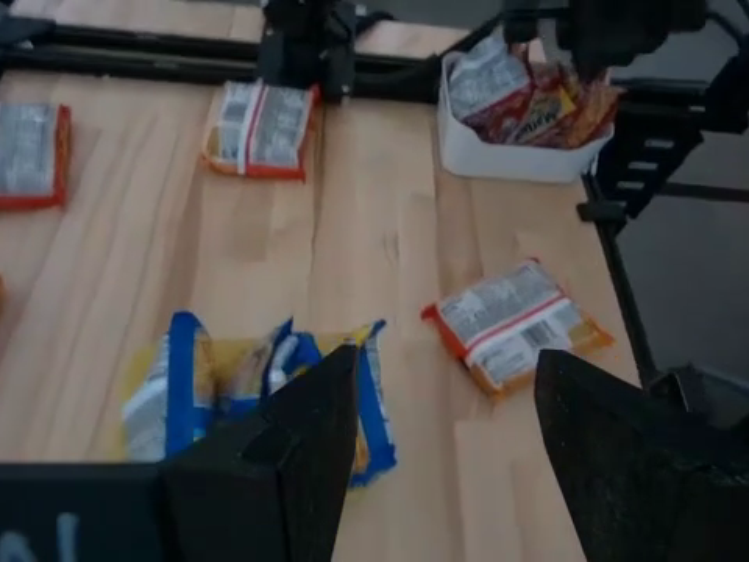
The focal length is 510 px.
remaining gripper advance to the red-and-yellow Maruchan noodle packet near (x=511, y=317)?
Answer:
34.8 centimeters
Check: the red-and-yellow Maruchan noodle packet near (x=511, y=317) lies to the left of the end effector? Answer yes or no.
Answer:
No
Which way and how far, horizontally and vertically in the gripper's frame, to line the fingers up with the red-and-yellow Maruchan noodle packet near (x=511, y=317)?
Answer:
8.6 centimeters right / 13.8 centimeters down
